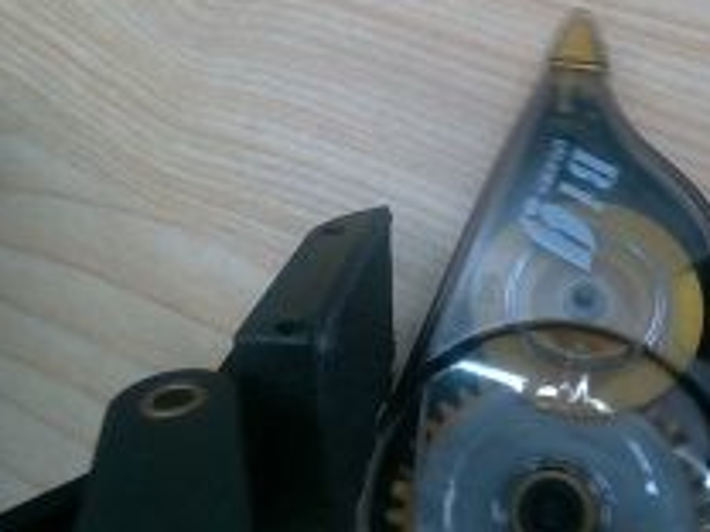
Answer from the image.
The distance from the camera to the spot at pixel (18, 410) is twelve centimetres.
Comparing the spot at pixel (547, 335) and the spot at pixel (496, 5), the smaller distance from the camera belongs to the spot at pixel (547, 335).
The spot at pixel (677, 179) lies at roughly nine centimetres from the camera.
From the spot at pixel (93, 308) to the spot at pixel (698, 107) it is ten centimetres.
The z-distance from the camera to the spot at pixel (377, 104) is thirteen centimetres.
